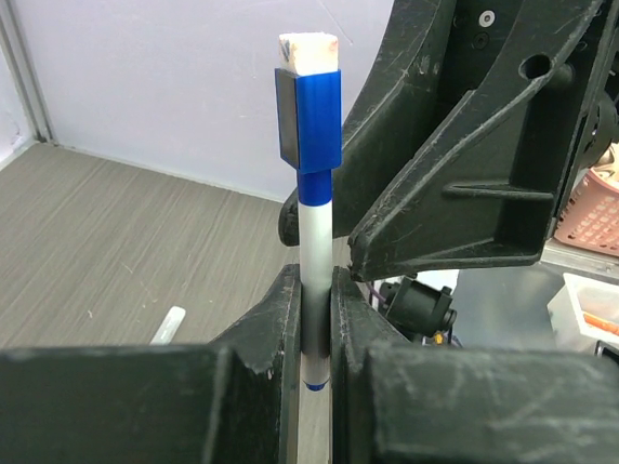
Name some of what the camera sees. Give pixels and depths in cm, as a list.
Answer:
- white pen [316, 236]: 11.4 cm
- blue pen cap [312, 117]: 9.4 cm

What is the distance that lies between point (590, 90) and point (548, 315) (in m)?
0.710

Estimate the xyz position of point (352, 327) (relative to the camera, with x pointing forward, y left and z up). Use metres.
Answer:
(0.090, -0.009, -0.020)

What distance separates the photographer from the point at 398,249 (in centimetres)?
11.9

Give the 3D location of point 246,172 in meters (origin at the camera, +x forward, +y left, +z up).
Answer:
(0.879, 0.130, 0.123)

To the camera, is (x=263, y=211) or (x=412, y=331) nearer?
(x=412, y=331)

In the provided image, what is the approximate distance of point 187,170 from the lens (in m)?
0.902

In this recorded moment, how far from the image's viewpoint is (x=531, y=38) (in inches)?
4.94

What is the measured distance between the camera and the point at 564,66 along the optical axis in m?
0.132

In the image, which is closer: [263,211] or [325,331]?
[325,331]

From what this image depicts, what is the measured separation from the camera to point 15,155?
82.0cm

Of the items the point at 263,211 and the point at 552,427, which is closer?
the point at 552,427

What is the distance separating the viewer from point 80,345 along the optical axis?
576 mm

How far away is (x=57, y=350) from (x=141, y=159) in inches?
37.26

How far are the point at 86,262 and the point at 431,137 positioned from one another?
0.674m

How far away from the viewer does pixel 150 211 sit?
77.0cm

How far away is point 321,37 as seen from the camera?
90 millimetres

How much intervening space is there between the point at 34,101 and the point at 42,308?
46.1cm
